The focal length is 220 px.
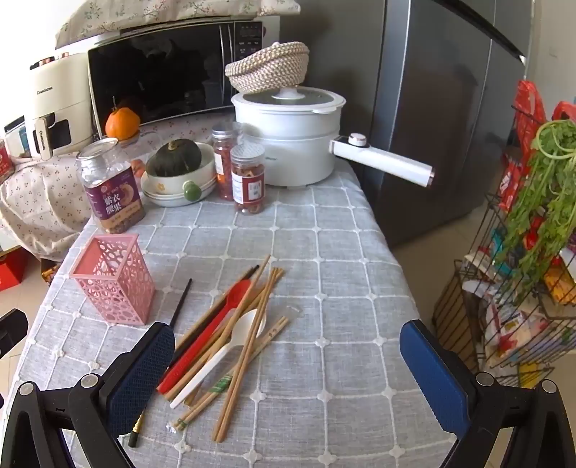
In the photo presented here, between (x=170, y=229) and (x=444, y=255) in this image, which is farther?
(x=444, y=255)

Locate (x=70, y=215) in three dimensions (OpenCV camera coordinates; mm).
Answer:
(-640, -79, 576)

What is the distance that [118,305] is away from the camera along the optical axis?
0.893 ft

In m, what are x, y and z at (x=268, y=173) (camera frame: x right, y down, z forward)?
(-0.043, -0.138, 0.520)

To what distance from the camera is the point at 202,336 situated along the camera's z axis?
0.290 meters

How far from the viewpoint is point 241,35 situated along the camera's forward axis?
1.690 ft

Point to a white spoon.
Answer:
(241, 329)

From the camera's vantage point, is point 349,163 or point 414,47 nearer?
point 414,47

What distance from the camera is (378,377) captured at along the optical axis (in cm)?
26.3

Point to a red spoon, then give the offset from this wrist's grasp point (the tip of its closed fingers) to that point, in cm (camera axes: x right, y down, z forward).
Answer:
[223,313], offset (-8.5, 5.4, 19.0)

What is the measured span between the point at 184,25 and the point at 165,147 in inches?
13.02

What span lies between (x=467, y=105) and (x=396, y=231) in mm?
480

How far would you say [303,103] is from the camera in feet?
1.534

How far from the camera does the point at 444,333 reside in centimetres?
55.2

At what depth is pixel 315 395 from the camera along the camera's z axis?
25.0 cm

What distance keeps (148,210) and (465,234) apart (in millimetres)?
1179

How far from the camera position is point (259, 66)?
0.422m

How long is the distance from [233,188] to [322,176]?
0.665ft

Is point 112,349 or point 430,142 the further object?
point 430,142
